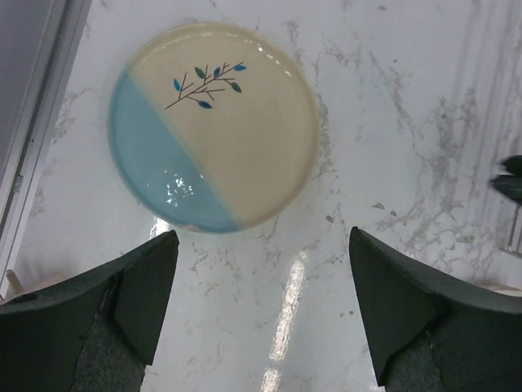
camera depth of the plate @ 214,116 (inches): 12.7
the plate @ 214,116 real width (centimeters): 21.0
